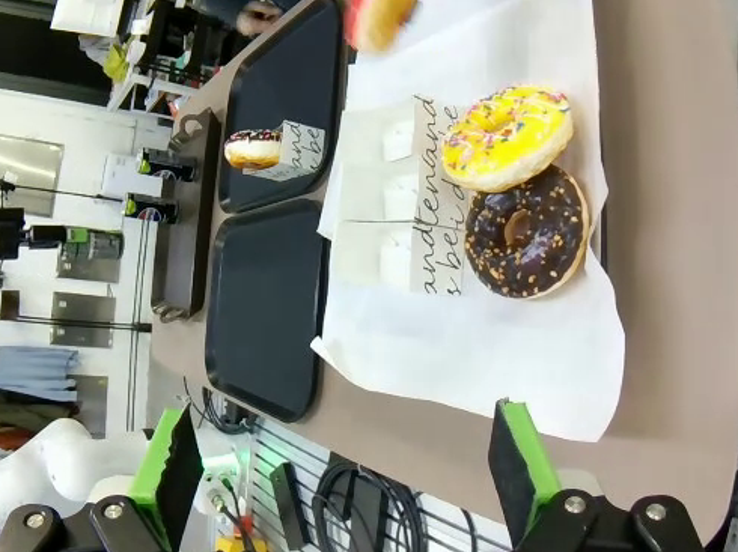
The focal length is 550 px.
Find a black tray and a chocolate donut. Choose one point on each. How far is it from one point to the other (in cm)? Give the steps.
Black tray: pixel (268, 286), depth ≈ 71.7 cm
Chocolate donut: pixel (526, 241), depth ≈ 32.7 cm
Offset in the image plane ≈ 20.8 cm
Depth offset = 71.7 - 32.7 = 39.0 cm
Distance = √(offset in the image plane² + depth offset²) = √(20.8² + 39.0²) = 44.2 cm
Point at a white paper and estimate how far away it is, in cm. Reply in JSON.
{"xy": [505, 17], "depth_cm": 39.4}
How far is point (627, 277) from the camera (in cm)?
31.1
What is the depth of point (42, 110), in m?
3.29
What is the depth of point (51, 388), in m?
3.08
